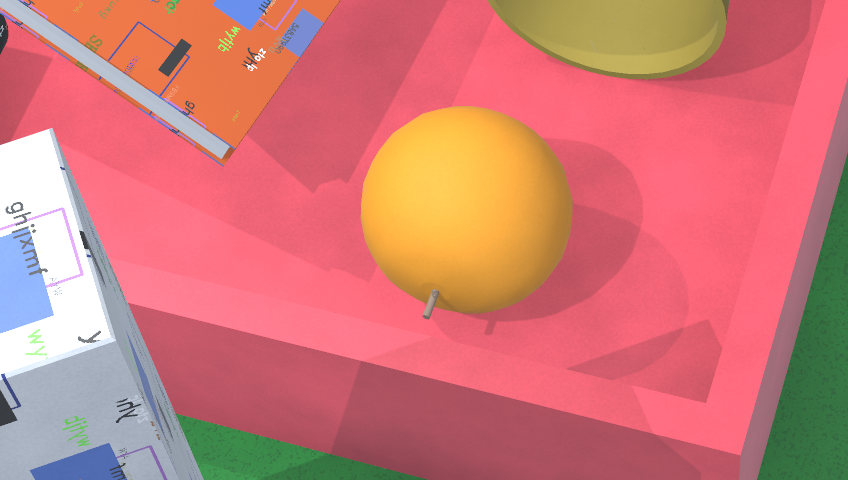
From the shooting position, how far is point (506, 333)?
2.394 ft

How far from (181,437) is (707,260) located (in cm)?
24.5

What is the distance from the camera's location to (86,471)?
0.465 metres

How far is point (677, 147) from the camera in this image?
2.504 ft

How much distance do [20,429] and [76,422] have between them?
0.012 meters

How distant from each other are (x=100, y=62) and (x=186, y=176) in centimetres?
8.2

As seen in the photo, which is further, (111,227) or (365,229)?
(111,227)

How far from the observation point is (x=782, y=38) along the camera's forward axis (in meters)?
0.784

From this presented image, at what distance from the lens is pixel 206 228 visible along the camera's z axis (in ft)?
2.510

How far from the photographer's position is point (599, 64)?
0.782 meters

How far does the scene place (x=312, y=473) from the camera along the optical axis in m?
0.712

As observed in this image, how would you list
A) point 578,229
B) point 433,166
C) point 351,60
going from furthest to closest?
point 351,60
point 578,229
point 433,166

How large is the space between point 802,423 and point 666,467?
0.083 m

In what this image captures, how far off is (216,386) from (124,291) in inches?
2.01

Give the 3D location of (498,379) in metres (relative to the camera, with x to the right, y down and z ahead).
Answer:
(0.022, 0.042, 0.639)

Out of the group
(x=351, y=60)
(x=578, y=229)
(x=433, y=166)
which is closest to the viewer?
(x=433, y=166)

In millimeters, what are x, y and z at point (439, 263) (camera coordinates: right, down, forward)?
(5, 8, 688)

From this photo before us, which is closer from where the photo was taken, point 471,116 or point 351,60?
point 471,116

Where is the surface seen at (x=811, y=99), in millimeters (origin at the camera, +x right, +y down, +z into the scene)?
(124, -45, 681)

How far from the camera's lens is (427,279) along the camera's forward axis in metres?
0.696

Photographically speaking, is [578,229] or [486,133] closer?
[486,133]

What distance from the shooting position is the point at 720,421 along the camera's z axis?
0.624m

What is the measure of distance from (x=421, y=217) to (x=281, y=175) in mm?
105
